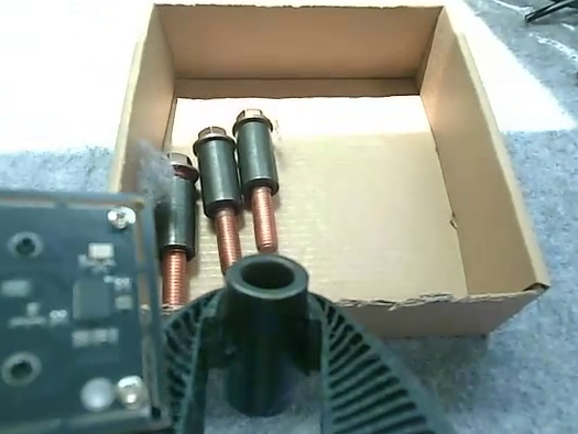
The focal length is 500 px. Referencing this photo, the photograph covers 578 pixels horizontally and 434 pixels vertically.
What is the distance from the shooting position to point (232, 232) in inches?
8.56

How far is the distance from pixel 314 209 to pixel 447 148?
0.074 meters

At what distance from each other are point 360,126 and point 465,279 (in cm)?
9.7

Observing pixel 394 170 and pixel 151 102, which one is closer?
pixel 151 102

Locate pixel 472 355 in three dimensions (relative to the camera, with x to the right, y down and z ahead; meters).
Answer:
(0.076, 0.057, 0.207)

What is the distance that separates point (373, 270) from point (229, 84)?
133mm

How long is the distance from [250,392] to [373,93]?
0.674 feet

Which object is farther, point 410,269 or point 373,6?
point 373,6

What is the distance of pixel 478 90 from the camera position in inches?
8.48

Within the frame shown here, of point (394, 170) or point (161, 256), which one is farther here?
point (394, 170)

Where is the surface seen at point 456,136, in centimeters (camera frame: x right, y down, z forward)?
(7.9, -3.8, 23.5)

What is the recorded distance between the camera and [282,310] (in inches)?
4.24

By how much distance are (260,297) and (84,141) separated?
186mm

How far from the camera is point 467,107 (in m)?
0.224

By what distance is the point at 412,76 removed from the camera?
0.935 feet

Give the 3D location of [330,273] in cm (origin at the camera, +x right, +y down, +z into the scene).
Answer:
(1.9, 2.5, 22.1)

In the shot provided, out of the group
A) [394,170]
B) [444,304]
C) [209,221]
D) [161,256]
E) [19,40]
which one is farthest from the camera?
[19,40]

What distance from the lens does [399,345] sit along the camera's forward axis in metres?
0.207

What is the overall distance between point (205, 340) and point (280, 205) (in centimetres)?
13.4

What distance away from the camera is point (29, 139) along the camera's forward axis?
253 millimetres

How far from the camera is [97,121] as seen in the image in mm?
261

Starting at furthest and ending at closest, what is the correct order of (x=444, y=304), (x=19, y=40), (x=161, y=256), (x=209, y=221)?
(x=19, y=40) > (x=209, y=221) > (x=161, y=256) > (x=444, y=304)

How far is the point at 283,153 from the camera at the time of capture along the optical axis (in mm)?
255
